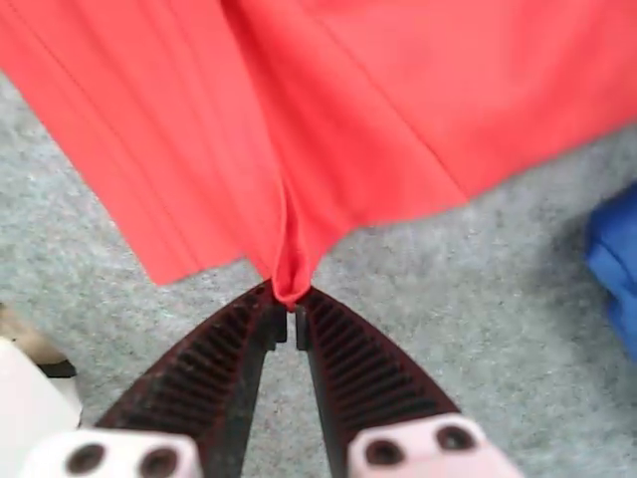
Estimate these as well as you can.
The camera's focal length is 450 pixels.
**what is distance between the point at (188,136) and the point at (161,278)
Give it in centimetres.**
around 5.3 cm

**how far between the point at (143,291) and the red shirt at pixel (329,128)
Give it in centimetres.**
around 8.7 cm

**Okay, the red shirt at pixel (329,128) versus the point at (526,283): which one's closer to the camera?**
the red shirt at pixel (329,128)

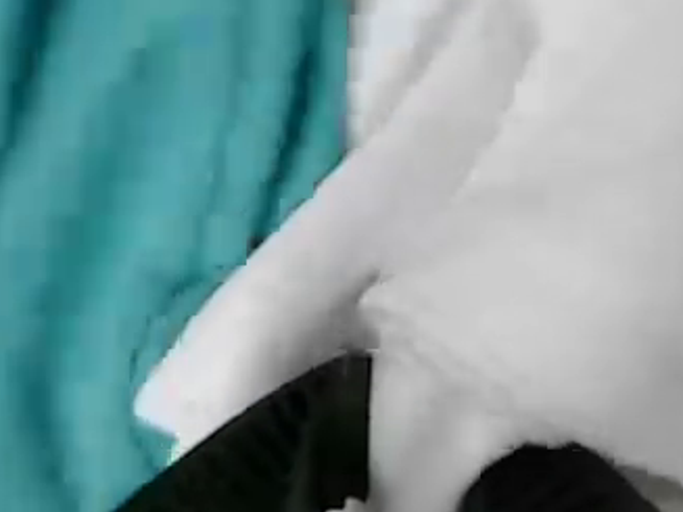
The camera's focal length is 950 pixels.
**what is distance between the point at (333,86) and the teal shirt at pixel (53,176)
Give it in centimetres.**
around 4.7 cm

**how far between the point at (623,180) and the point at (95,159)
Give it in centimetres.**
around 8.1 cm

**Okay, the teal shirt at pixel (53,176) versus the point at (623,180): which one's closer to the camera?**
the point at (623,180)

